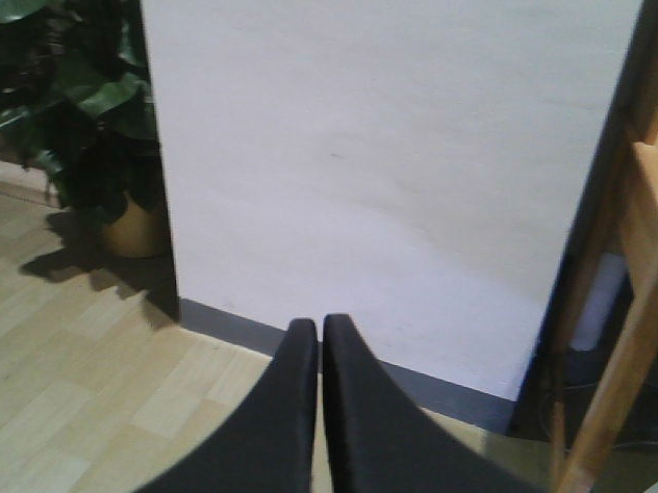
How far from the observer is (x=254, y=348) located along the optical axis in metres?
1.45

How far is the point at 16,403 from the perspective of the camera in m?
1.06

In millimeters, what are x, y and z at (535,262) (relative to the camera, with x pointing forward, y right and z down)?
(1017, 400, 31)

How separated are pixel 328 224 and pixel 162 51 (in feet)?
1.68

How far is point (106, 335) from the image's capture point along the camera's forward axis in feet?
4.82

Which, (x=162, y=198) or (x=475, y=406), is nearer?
(x=475, y=406)

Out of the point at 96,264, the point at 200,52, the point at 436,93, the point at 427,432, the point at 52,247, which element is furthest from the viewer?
the point at 96,264

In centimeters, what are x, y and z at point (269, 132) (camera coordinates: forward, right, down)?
(108.1, -12.6, -24.1)

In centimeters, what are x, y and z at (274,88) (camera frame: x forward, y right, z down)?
(102.5, -11.0, -31.7)

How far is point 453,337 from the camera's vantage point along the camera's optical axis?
1182 mm

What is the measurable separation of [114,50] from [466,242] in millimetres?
1002

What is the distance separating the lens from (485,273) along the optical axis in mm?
1067

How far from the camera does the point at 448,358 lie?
1219 mm

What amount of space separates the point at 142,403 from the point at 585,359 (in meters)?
1.15

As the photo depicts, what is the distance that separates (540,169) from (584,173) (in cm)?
6.9

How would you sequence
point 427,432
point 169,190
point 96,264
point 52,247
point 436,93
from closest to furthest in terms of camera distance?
point 427,432
point 436,93
point 169,190
point 52,247
point 96,264

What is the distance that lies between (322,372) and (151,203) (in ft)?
5.06

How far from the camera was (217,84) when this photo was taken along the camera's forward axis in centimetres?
106.9

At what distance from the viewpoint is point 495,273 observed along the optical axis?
1059mm

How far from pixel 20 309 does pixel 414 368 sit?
0.99 meters

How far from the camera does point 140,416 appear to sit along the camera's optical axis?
1.24 m

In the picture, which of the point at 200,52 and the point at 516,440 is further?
the point at 516,440

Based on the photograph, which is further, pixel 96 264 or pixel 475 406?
pixel 96 264
